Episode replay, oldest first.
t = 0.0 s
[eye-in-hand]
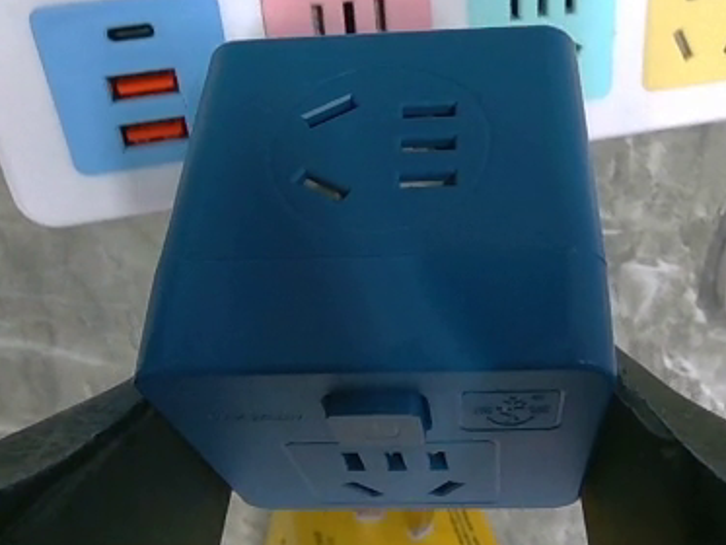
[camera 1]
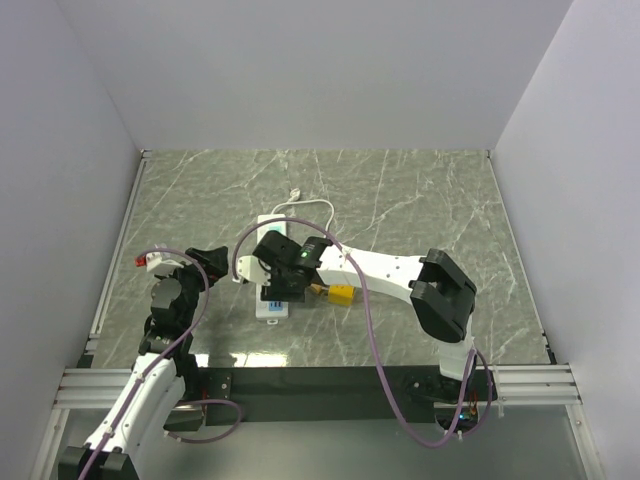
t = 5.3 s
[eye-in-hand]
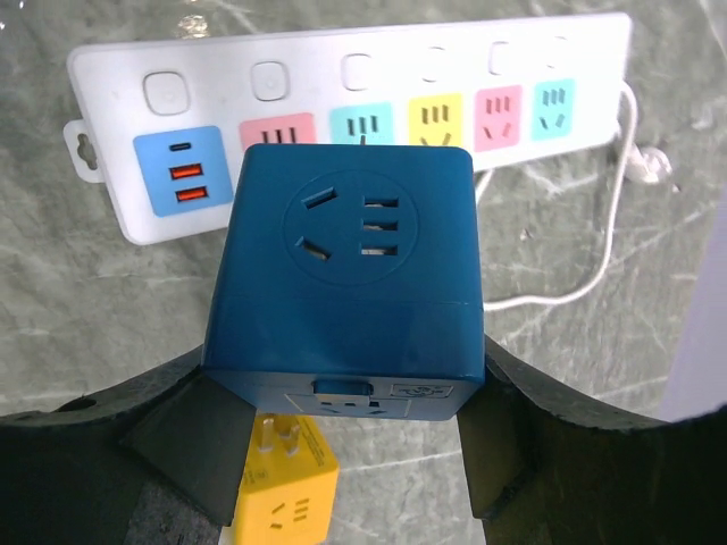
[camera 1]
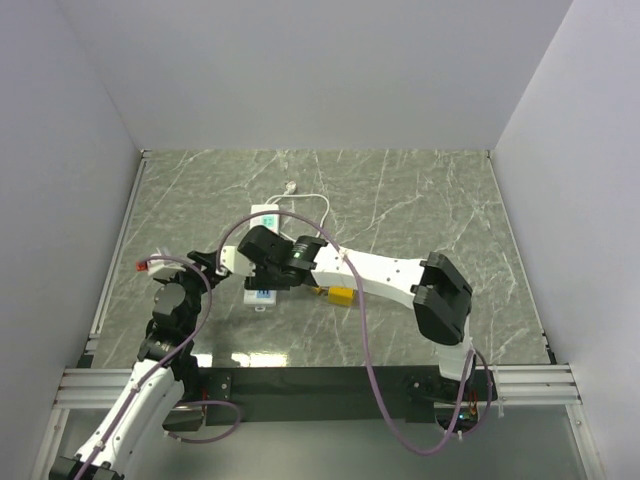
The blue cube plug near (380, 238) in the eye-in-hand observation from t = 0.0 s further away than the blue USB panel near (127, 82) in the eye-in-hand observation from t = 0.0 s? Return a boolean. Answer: False
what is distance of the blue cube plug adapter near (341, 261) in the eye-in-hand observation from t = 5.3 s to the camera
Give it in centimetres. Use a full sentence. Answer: The scene depth at the blue cube plug adapter near (341, 261) in the eye-in-hand observation from t = 5.3 s is 9.9 cm.
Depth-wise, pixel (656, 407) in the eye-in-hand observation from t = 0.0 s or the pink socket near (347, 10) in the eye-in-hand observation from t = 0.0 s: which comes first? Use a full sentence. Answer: Checking pixel (656, 407) in the eye-in-hand observation from t = 0.0 s against the pink socket near (347, 10) in the eye-in-hand observation from t = 0.0 s, the one with less depth is pixel (656, 407) in the eye-in-hand observation from t = 0.0 s.
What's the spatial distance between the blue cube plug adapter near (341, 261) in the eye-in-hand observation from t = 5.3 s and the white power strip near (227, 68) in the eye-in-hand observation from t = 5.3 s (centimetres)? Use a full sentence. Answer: The direct distance between the blue cube plug adapter near (341, 261) in the eye-in-hand observation from t = 5.3 s and the white power strip near (227, 68) in the eye-in-hand observation from t = 5.3 s works out to 12.6 cm.
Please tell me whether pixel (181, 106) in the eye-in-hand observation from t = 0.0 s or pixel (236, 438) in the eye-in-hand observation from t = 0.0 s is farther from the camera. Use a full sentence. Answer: Given pixel (181, 106) in the eye-in-hand observation from t = 0.0 s and pixel (236, 438) in the eye-in-hand observation from t = 0.0 s, the farther one from the lens is pixel (181, 106) in the eye-in-hand observation from t = 0.0 s.
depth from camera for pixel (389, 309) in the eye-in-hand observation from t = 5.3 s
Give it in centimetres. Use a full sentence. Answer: Pixel (389, 309) in the eye-in-hand observation from t = 5.3 s has a depth from the camera of 9.4 cm.
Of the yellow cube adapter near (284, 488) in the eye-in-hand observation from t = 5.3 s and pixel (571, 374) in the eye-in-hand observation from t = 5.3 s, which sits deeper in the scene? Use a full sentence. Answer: Of the yellow cube adapter near (284, 488) in the eye-in-hand observation from t = 5.3 s and pixel (571, 374) in the eye-in-hand observation from t = 5.3 s, the one with the larger depth is pixel (571, 374) in the eye-in-hand observation from t = 5.3 s.
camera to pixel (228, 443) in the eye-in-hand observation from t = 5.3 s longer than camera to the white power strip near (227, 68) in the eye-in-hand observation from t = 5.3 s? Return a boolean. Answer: False
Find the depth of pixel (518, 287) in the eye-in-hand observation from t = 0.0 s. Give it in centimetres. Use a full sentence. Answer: The camera is separated from pixel (518, 287) in the eye-in-hand observation from t = 0.0 s by 9.5 cm.
